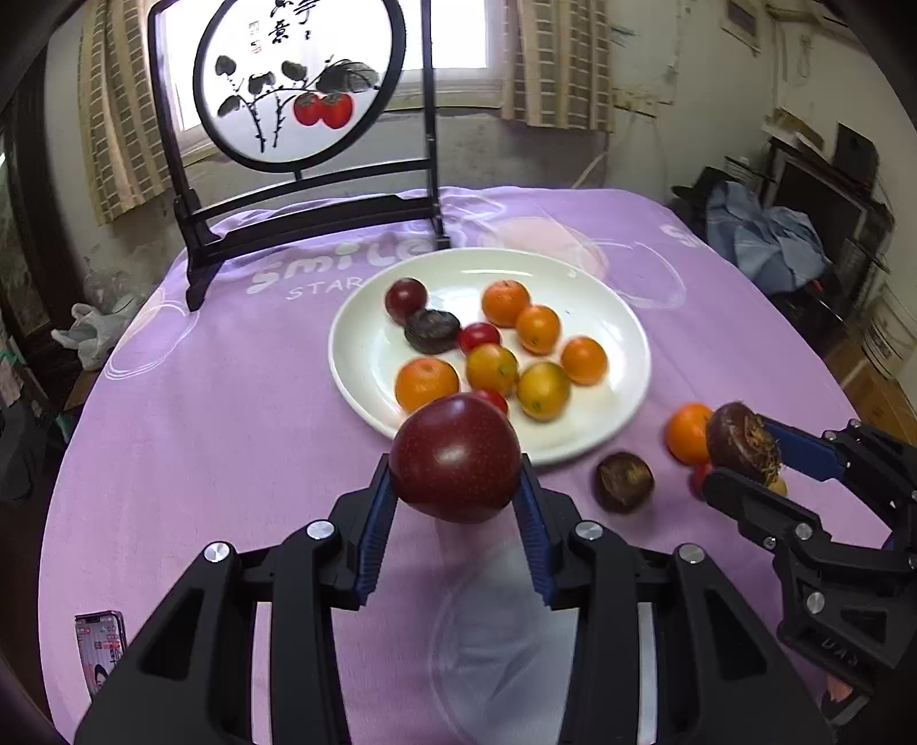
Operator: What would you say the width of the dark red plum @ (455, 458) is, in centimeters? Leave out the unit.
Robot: 4.0
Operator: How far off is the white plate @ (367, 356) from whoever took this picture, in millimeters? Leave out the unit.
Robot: 283
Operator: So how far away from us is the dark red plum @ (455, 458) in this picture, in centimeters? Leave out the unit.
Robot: 9.7
